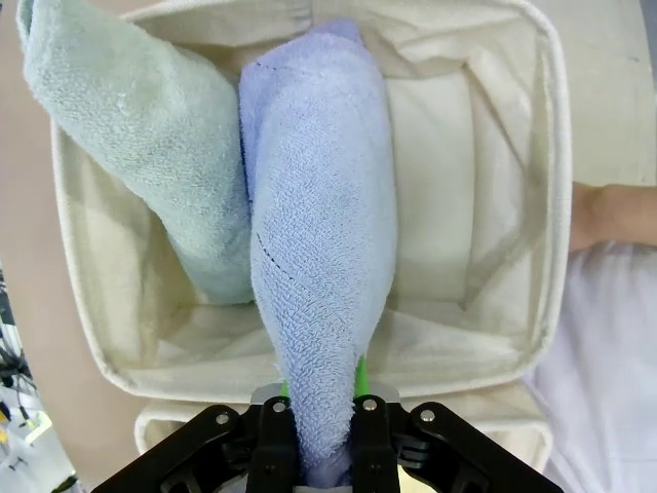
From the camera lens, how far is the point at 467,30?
0.603ft

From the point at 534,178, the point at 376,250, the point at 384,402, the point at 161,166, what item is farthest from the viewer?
the point at 534,178

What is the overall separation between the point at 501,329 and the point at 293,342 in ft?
0.558

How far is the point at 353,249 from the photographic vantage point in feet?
0.397

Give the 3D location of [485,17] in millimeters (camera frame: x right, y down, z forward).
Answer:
(87, -132, 166)

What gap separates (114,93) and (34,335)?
40.7 centimetres

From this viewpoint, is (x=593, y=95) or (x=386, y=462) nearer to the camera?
(x=386, y=462)

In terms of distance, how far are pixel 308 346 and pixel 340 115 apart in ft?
0.289

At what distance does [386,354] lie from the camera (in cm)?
22.1

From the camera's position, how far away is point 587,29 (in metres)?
0.310

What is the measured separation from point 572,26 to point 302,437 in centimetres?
48.7

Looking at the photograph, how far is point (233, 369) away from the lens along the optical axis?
0.216 m

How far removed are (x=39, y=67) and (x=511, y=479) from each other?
189 mm

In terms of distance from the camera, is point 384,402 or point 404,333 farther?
point 404,333

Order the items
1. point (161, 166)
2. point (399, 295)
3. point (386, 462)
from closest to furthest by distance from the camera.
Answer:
point (386, 462) < point (161, 166) < point (399, 295)

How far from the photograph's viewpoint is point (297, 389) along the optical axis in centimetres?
10.3

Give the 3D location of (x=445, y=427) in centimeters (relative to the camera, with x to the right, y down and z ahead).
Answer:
(3.2, 4.7, 9.1)

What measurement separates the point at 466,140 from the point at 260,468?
269 millimetres

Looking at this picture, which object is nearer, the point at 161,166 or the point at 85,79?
the point at 85,79

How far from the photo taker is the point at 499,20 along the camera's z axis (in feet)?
0.539

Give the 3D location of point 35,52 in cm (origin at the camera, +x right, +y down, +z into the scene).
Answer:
(-10.2, -7.0, 8.6)

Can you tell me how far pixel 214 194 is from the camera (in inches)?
7.65

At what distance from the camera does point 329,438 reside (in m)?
0.094
